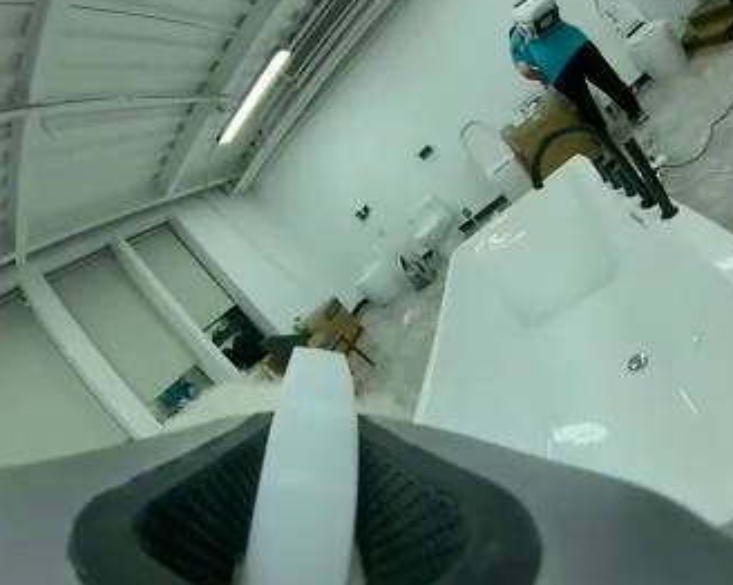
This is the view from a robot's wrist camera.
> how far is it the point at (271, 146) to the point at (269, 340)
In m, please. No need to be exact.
approx. 2.5m
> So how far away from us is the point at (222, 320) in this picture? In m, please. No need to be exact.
approx. 3.5m
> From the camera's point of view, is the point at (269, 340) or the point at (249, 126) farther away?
the point at (249, 126)
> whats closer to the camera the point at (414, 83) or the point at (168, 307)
the point at (168, 307)
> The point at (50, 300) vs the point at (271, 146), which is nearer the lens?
the point at (50, 300)
